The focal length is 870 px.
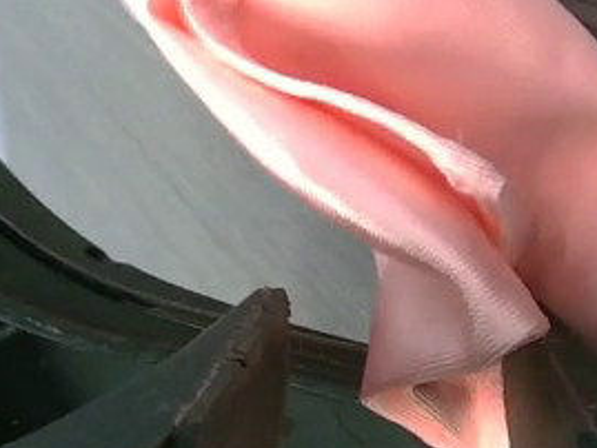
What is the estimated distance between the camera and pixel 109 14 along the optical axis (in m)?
0.314

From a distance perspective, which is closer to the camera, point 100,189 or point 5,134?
point 100,189

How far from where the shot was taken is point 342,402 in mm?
155

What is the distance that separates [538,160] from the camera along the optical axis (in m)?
0.120

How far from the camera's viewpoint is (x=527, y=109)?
0.391 feet

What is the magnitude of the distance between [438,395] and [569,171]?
44 millimetres

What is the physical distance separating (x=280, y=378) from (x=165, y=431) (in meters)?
0.054

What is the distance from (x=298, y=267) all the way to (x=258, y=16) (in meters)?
0.110

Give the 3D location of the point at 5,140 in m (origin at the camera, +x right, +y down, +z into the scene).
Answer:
(-0.173, -0.050, 0.543)

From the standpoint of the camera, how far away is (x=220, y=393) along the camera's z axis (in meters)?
0.101

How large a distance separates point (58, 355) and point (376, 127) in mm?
71

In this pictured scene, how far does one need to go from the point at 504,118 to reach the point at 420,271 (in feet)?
0.082

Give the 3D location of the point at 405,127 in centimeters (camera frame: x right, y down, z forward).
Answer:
(1.5, -1.3, 12.0)

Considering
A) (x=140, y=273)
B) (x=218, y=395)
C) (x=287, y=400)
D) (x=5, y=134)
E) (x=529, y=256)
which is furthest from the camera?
(x=5, y=134)

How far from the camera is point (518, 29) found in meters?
0.119

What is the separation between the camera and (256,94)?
0.427 feet

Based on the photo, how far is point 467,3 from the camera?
121mm

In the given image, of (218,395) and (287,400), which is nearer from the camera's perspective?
(218,395)

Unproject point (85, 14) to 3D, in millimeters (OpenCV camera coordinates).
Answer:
(-80, -80, 340)

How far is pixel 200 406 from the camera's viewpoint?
96mm

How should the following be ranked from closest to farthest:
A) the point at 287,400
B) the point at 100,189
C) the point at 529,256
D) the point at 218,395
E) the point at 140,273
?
the point at 218,395 < the point at 529,256 < the point at 287,400 < the point at 140,273 < the point at 100,189

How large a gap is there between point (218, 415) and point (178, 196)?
0.206 metres
